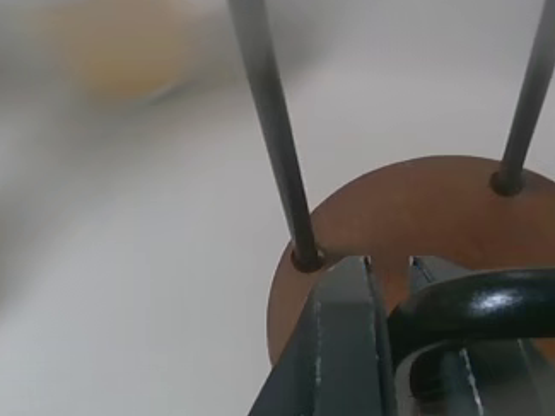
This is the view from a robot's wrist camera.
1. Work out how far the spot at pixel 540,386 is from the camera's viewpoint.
65 mm
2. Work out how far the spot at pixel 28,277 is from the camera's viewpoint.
275 mm
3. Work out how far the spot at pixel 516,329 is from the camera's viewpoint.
66 mm
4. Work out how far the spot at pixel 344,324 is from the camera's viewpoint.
71 mm
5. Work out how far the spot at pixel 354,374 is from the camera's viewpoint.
65 mm
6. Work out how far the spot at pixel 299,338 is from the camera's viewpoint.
73 mm
